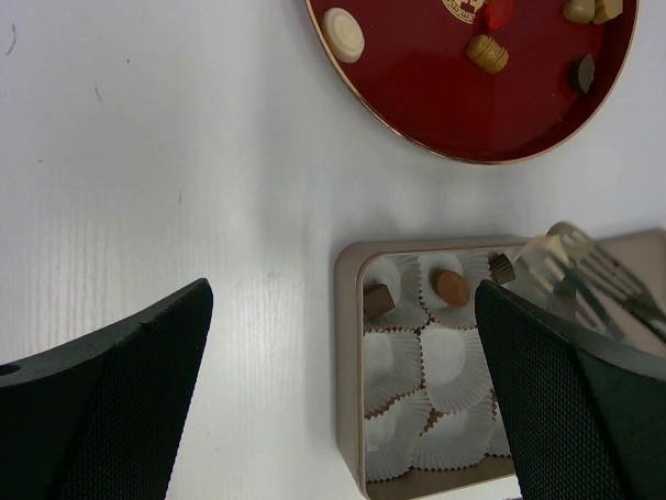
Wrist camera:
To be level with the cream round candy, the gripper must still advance 224 mm.
